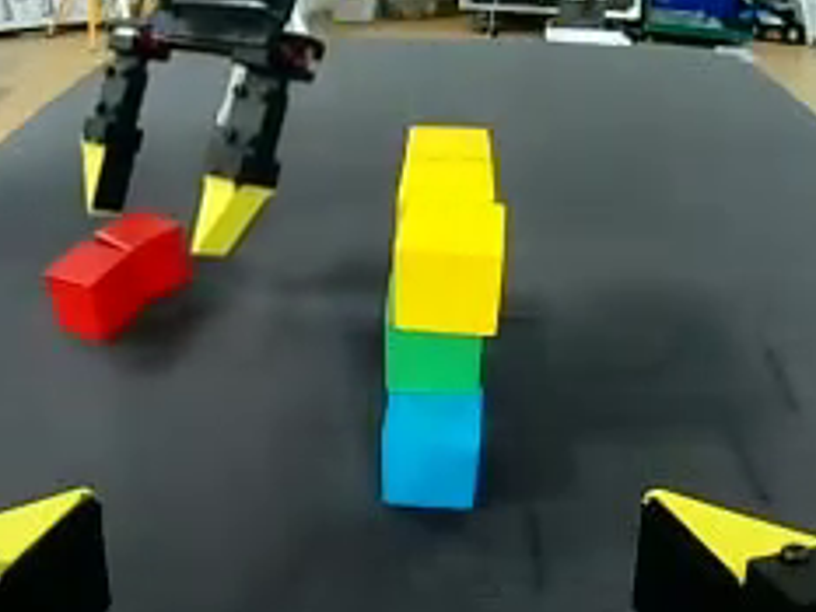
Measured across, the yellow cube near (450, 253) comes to 3.0 centimetres.
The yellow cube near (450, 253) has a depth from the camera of 20.4 centimetres.
